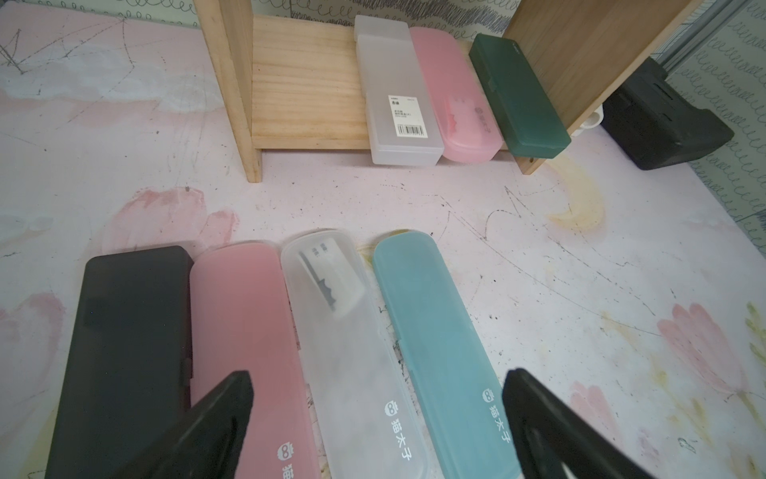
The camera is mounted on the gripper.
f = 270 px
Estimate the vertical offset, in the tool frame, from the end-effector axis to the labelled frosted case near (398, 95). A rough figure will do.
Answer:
It's 8 cm up.
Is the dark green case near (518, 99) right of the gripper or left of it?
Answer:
The answer is right.
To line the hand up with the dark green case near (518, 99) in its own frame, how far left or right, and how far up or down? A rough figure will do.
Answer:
The gripper should go 18 cm right and 8 cm up.
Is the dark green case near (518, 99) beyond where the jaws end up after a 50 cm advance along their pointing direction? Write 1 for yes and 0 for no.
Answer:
0
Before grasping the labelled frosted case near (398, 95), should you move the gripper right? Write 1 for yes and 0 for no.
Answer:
1
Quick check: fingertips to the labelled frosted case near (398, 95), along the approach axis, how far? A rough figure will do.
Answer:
Looks like 25 cm.
